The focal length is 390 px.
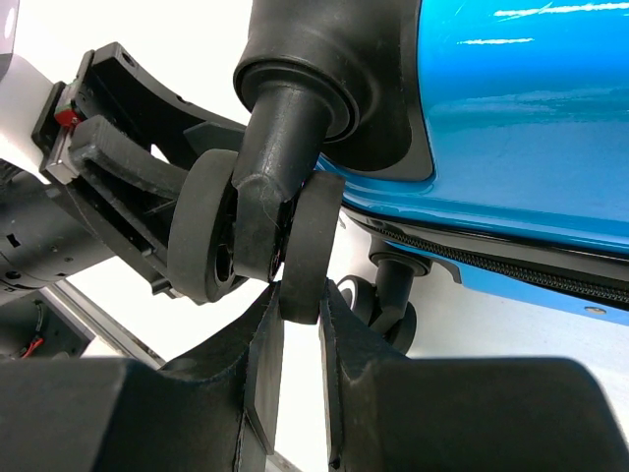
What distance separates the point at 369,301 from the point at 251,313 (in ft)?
0.571

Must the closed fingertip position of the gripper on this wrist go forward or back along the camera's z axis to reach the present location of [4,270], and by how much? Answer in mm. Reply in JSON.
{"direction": "forward", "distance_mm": 37}

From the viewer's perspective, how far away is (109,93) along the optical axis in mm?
179

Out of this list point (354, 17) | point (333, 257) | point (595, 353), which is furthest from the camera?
point (333, 257)

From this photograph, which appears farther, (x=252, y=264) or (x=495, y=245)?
(x=495, y=245)

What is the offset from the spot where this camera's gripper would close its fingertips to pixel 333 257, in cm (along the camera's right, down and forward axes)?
(2.0, -0.3, 19.1)

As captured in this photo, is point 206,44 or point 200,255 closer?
point 200,255

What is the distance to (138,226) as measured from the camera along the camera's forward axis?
16.1 centimetres

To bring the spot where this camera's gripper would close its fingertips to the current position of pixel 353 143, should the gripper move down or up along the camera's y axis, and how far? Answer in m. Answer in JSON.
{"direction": "up", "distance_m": 0.056}

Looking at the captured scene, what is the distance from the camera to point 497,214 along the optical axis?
0.153 m

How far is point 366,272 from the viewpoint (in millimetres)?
324

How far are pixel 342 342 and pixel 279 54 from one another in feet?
0.265

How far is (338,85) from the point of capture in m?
0.114

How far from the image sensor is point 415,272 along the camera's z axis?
282mm

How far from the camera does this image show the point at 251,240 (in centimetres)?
12.8

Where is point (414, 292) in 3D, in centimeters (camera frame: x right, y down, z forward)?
(7.7, 4.2, 30.5)

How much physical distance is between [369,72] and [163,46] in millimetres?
578

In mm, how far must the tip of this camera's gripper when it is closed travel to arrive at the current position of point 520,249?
94

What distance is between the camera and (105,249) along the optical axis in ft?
0.633

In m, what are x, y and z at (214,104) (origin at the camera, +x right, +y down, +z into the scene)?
(-0.126, -0.167, 0.481)

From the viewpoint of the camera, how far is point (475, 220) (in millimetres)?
164

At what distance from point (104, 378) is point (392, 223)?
0.175 m

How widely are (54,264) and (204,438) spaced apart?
0.180 m

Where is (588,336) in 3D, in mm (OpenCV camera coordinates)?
(177, 64, 250)

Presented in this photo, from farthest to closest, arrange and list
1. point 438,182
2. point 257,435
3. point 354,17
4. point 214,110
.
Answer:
point 214,110 → point 438,182 → point 354,17 → point 257,435

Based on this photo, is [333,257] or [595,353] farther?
[333,257]

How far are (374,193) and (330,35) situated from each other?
0.253 ft
